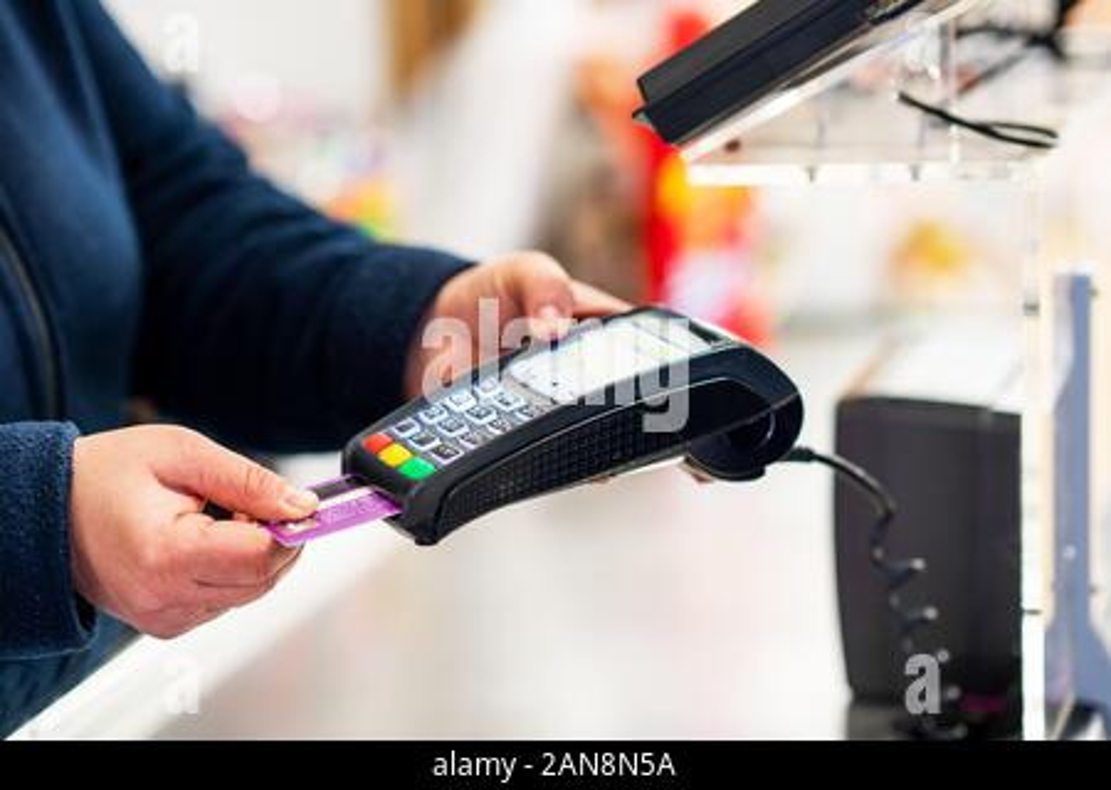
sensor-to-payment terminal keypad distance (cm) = 119
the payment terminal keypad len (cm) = 7
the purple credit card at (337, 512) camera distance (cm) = 114
